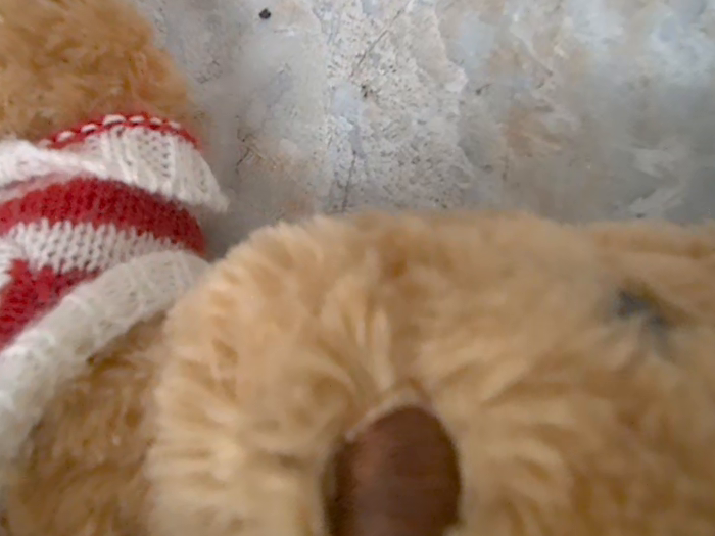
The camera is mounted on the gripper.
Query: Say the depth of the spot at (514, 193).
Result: Approximately 14.3 cm
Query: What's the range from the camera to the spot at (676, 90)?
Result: Approximately 13.8 cm
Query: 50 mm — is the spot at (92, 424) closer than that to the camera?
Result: No
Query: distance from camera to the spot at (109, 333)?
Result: Approximately 9.5 cm
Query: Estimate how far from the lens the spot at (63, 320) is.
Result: Approximately 9.3 cm
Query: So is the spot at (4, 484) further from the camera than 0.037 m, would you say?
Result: Yes
